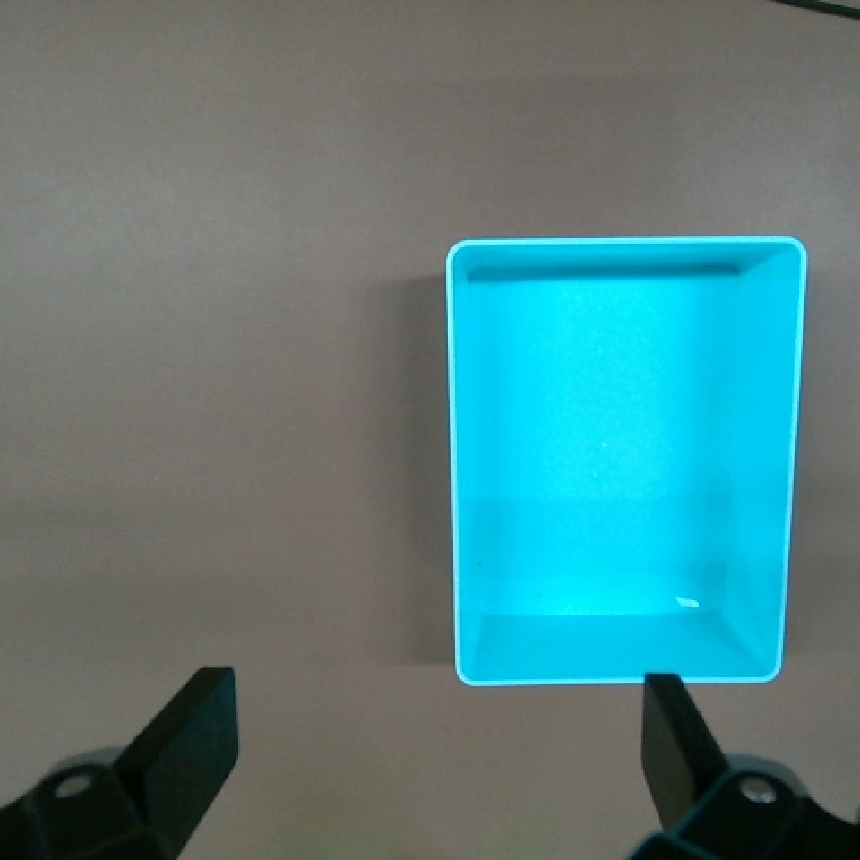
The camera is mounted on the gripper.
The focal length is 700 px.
(1) Along the line the hand is pointing, how far ahead of the fingertips does the teal bin at (624, 371) lie? I need it in cm.
Solution: 40.8 centimeters
(2) The teal bin at (624, 371): left or right of the hand?
Solution: right
